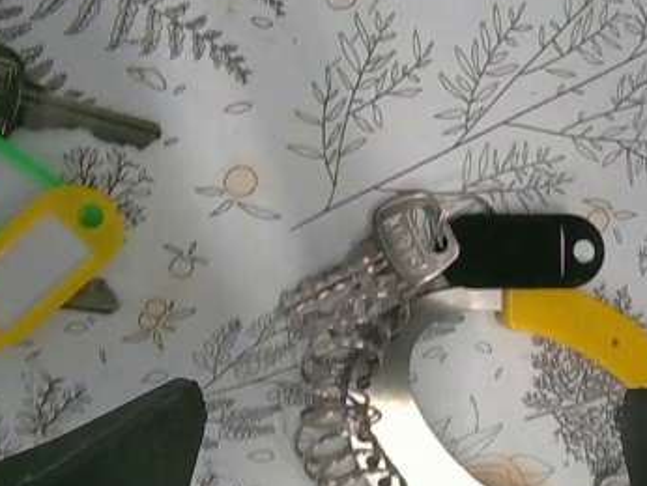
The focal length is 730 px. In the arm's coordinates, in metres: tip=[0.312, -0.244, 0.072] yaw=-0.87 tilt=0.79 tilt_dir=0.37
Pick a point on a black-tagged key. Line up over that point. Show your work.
Black-tagged key: pixel (507, 251)
Where the gripper would land: (344, 344)
Gap right in the picture: about 0.046 m
Gap up in the picture: about 0.027 m
Picture right, in the arm's axes = (cos(yaw), sin(yaw)) = (cos(-0.87), sin(-0.87)) = (0.645, -0.764)
Picture up, in the arm's axes = (-sin(yaw), cos(yaw)) = (0.764, 0.645)
Move = gap right * picture right + gap up * picture up = 0.046 * (0.645, -0.764) + 0.027 * (0.764, 0.645) = (0.050, -0.018) m
Goal = tip + move = (0.312, -0.244) + (0.050, -0.018) = (0.362, -0.262) m
Length of the move = sqrt(0.050^2 + (-0.018)^2) = 0.053 m
Already lined up (within 0.02 m)? 0.053 >= 0.02, so no
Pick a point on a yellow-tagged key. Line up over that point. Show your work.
Yellow-tagged key: pixel (51, 251)
Where the gripper would land: (344, 344)
Gap right in the picture: about -0.074 m
Gap up in the picture: about 0.028 m
Picture right, in the arm's axes = (cos(yaw), sin(yaw)) = (cos(-0.87), sin(-0.87)) = (0.645, -0.764)
Picture up, in the arm's axes = (-sin(yaw), cos(yaw)) = (0.764, 0.645)
Move = gap right * picture right + gap up * picture up = -0.074 * (0.645, -0.764) + 0.028 * (0.764, 0.645) = (-0.026, 0.075) m
Goal = tip + move = (0.312, -0.244) + (-0.026, 0.075) = (0.286, -0.169) m
Length of the move = sqrt((-0.026)^2 + 0.075^2) = 0.079 m
Already lined up (within 0.02 m)? 0.079 >= 0.02, so no
